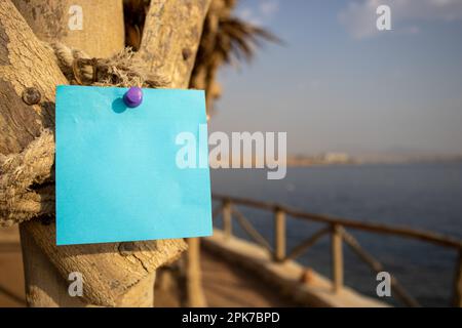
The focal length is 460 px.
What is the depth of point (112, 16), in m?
0.25
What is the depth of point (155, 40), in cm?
24.4
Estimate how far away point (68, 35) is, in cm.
24.3
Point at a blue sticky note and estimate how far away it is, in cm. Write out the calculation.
Position in the image: (129, 166)
Opposite edges: (64, 86), (187, 236)
Size in the image = √((187 − 64)² + (236 − 86)²) = 194 px
Real size ≈ 9.5 cm
Distance from the camera = focal length × real size ÷ size in the image = 460 × 9.5 ÷ 194 = 22.5 cm
